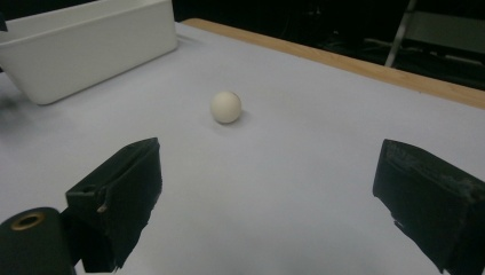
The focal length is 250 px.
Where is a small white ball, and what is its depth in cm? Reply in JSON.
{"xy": [225, 107], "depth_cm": 29.9}
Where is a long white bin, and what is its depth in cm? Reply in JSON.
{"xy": [86, 46], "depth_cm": 36.3}
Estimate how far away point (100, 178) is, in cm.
6.4
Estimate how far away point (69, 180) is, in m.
0.263
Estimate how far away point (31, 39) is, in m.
0.310
